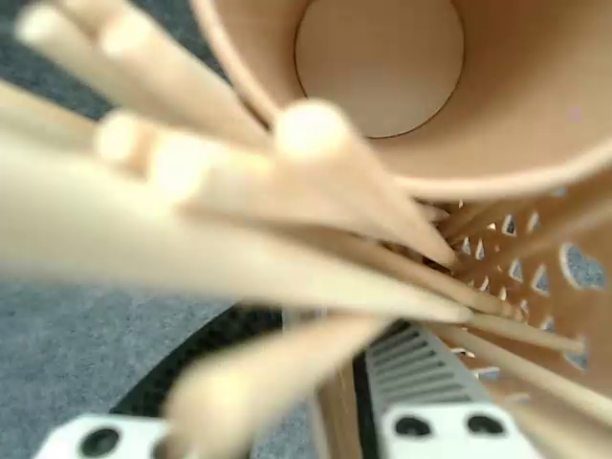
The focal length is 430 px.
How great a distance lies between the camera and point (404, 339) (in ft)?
0.332

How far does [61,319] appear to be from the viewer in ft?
0.984

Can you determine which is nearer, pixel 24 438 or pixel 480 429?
pixel 480 429

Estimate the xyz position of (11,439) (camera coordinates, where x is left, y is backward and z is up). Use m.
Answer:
(0.215, -0.313, -0.153)

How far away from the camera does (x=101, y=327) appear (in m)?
0.298

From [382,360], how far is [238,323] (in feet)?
0.124

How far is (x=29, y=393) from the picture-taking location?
0.307 m

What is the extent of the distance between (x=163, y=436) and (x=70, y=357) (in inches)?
10.89

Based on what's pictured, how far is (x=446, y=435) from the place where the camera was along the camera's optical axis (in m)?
0.072

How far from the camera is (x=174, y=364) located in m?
0.093

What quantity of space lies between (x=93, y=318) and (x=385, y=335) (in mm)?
257

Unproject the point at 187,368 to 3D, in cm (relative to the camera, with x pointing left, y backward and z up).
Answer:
(2.5, -9.1, -2.9)

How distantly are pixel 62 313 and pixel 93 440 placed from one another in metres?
0.265

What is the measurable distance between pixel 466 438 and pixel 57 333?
0.306m

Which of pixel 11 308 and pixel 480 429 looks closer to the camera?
pixel 480 429

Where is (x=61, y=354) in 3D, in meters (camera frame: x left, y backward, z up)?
(0.171, -0.303, -0.086)

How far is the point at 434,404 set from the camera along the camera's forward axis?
81mm

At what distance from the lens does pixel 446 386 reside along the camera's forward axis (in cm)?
8.5

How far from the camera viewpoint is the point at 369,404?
0.084 m

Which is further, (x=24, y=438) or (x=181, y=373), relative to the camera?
(x=24, y=438)
